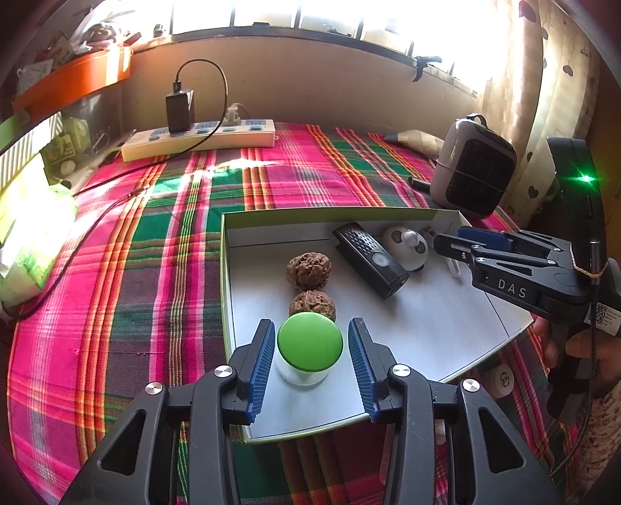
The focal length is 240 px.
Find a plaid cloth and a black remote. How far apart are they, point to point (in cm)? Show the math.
Plaid cloth: pixel (132, 316), depth ≈ 13.4 cm
Black remote: pixel (380, 270), depth ≈ 16.5 cm
Difference in the image plane ≈ 18.0 cm
Depth difference = 16.5 - 13.4 = 3.1 cm
Distance = √(difference in the image plane² + depth difference²) = √(18.0² + 3.1²) = 18.3 cm
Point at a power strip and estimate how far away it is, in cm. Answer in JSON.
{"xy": [253, 132], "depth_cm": 30.7}
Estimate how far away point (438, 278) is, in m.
0.20
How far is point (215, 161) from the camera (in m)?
0.28
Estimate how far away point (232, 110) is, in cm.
31.0
